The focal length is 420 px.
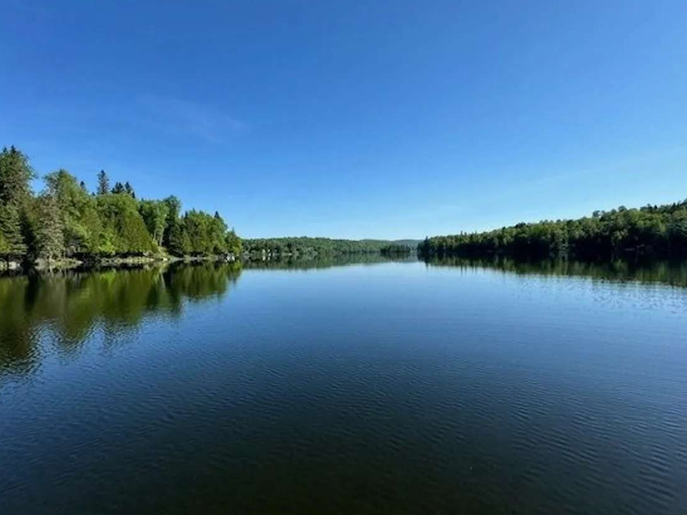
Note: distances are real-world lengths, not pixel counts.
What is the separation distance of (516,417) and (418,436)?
4.44 metres

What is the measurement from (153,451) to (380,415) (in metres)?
8.44

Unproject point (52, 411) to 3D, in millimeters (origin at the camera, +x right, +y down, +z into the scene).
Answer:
(-12651, 6733, 17885)

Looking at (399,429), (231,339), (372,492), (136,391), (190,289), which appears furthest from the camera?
(190,289)

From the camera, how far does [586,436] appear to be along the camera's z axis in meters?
15.0

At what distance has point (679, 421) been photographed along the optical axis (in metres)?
16.4

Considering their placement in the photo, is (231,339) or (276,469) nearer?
(276,469)

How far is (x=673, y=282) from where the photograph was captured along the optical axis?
58808mm

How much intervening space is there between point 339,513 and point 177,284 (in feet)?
213

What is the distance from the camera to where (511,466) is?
12860 millimetres

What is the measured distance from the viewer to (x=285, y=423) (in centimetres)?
1615

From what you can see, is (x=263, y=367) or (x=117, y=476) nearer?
(x=117, y=476)

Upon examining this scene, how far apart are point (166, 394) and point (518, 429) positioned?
15.5 m

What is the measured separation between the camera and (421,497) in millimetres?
11282

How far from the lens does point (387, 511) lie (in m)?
10.7

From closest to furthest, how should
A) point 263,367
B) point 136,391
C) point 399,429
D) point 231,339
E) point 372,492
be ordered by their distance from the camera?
point 372,492, point 399,429, point 136,391, point 263,367, point 231,339

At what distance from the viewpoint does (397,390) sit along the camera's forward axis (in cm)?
1957

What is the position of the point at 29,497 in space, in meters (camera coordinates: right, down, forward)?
(-8.90, 6.83, 11.60)

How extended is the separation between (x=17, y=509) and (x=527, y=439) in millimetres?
15699

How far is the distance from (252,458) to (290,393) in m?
5.94

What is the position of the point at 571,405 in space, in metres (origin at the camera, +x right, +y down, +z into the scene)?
(9.67, 6.31, 17.78)

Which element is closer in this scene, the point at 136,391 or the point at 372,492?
the point at 372,492

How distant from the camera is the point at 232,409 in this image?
17615mm
